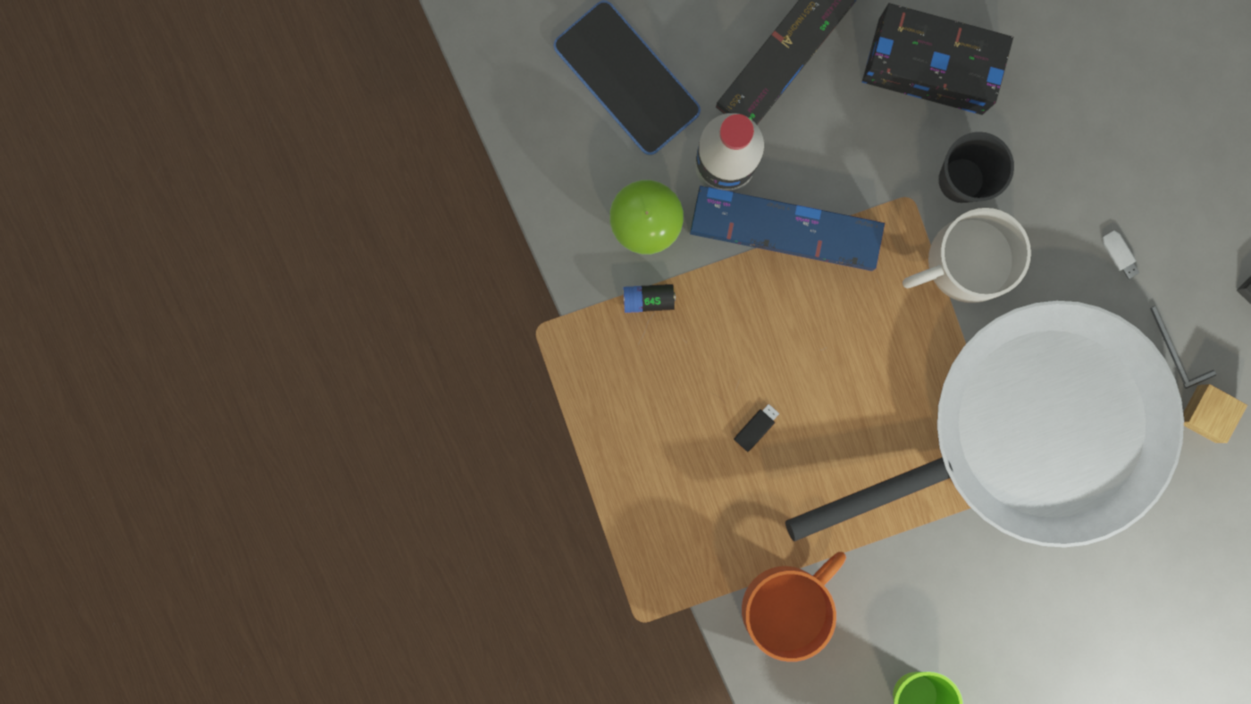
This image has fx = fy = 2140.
* **range the box at <937, 59> to the battery at <649, 297>:** 0.36m
* **sensor-to-mug at <792, 610> distance:** 2.11m
* **estimated depth of the battery at <649, 297>:** 2.10m
